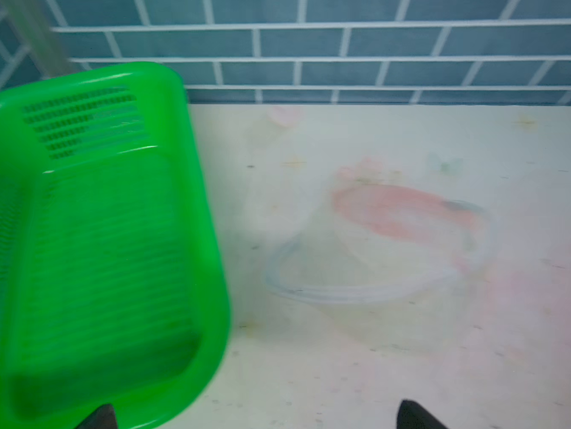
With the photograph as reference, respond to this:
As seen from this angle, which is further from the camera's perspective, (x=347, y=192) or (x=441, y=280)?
(x=347, y=192)

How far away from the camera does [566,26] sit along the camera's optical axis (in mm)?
425

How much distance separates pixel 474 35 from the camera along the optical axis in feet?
1.394

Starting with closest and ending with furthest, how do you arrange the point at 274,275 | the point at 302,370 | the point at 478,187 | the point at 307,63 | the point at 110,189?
the point at 302,370, the point at 274,275, the point at 110,189, the point at 478,187, the point at 307,63

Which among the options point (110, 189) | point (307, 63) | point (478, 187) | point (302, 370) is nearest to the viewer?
point (302, 370)

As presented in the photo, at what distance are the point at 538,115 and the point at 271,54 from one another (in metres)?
0.401

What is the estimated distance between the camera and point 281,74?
444 mm

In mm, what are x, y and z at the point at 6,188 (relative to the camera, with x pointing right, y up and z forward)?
(-347, 31, 326)

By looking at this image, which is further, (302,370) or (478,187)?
(478,187)

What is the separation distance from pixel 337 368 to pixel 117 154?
1.248 ft

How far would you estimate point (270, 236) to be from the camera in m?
0.337

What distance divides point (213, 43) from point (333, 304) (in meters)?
0.356

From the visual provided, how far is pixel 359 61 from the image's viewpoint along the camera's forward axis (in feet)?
1.439

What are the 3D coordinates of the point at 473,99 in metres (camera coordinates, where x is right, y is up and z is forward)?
(0.289, 0.163, 0.498)

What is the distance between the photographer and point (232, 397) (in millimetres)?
244

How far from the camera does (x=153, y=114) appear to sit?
380mm

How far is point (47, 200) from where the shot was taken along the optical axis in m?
0.343

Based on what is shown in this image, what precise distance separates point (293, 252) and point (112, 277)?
0.674 feet

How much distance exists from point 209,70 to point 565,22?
1.503 feet

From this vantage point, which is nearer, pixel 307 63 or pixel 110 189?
pixel 110 189

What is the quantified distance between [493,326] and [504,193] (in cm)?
17.1

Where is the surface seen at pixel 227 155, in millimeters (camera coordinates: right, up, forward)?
(-84, 74, 404)

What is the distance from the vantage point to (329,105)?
470mm
